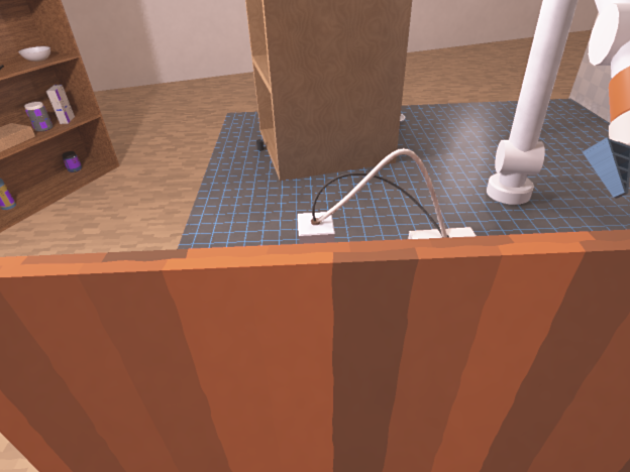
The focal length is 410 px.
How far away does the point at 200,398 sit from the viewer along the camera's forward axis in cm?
33.3

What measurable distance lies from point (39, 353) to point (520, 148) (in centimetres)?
87.3

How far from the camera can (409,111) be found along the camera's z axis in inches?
53.72

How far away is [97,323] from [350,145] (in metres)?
0.82

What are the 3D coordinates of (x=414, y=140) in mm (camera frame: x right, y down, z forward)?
(287, -275, 1182)

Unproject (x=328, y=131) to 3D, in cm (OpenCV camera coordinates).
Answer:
(3.2, -24.8, 97.3)

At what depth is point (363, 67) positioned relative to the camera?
905 mm

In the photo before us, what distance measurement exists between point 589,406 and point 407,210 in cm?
57.7

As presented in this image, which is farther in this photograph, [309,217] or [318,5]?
[318,5]

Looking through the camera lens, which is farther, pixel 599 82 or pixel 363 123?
pixel 599 82

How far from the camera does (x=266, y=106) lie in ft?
3.94

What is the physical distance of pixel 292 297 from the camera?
26.6cm

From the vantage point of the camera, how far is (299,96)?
35.65 inches

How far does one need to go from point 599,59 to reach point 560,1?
0.26 metres

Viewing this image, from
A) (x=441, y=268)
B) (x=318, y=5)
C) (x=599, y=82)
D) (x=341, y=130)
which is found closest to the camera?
(x=441, y=268)

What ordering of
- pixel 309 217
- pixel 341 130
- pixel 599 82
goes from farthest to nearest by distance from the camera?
1. pixel 599 82
2. pixel 341 130
3. pixel 309 217

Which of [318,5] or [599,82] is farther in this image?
[599,82]

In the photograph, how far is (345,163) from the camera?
3.403 ft

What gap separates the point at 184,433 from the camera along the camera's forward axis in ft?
1.20

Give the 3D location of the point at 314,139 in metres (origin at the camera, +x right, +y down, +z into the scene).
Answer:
(-0.001, -0.230, 0.976)

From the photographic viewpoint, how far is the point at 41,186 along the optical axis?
2.25 metres

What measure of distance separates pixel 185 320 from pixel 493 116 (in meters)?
1.30

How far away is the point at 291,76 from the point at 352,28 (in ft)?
0.52
